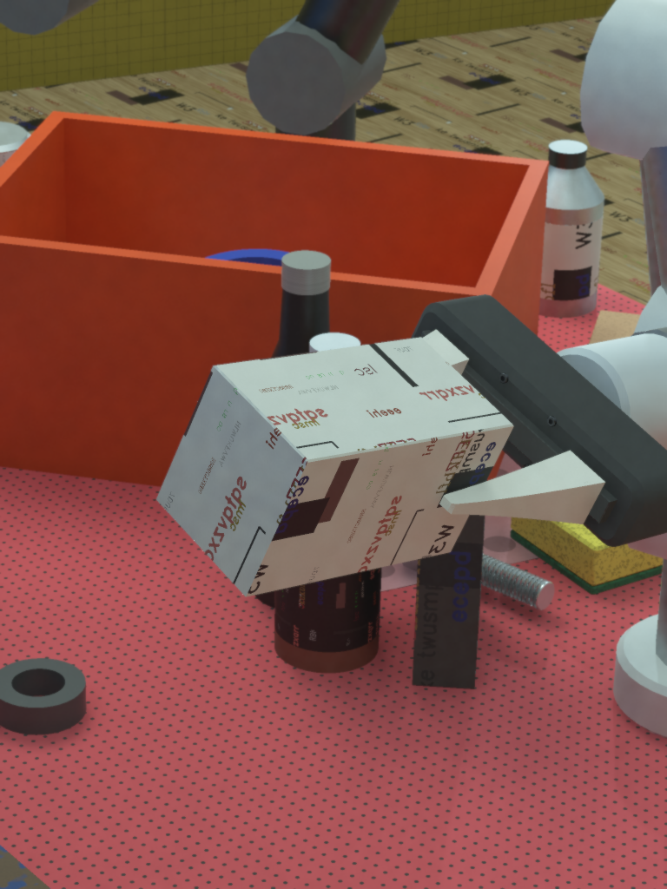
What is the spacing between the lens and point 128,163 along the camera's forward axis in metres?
2.079

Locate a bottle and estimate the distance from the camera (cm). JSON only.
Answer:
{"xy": [571, 233], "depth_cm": 215.3}

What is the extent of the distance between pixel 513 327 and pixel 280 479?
0.231 m

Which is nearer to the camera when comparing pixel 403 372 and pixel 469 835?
pixel 403 372

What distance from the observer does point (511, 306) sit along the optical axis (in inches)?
74.85

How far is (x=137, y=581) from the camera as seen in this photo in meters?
1.788

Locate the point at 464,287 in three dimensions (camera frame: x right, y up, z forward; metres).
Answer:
(0.086, 0.103, 1.802)

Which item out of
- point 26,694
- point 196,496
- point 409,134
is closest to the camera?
point 196,496

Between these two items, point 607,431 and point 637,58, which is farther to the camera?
point 637,58

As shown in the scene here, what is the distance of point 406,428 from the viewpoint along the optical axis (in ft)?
3.879

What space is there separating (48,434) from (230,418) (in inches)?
29.97

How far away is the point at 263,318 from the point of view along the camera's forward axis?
72.14 inches

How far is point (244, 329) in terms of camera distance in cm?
183.9

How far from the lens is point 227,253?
6.549 feet

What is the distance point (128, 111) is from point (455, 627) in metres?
3.158

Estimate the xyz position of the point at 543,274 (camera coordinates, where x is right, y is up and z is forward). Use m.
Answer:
(0.166, 0.134, 2.173)

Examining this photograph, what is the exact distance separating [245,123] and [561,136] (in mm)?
537

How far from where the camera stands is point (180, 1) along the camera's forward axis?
15.951 ft
